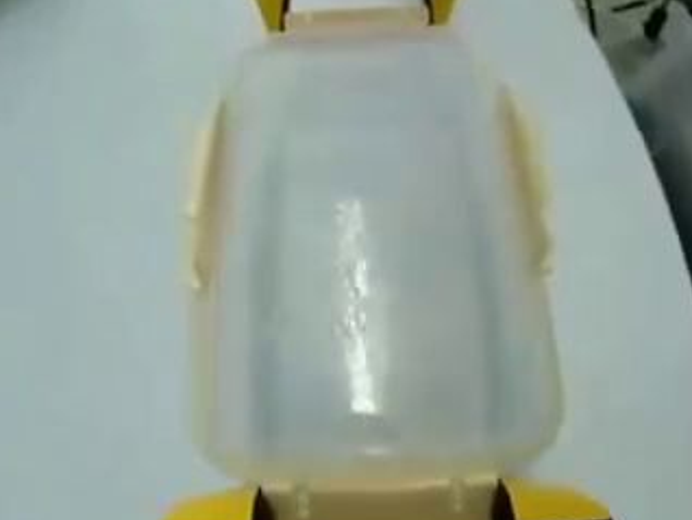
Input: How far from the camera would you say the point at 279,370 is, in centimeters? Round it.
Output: about 19 centimeters
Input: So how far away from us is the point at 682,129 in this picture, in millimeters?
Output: about 223 millimeters
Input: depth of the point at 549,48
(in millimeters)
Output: about 267 millimeters
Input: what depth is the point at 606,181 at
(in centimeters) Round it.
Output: about 22 centimeters
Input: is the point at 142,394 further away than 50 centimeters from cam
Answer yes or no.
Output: no
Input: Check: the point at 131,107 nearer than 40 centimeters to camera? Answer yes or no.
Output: yes
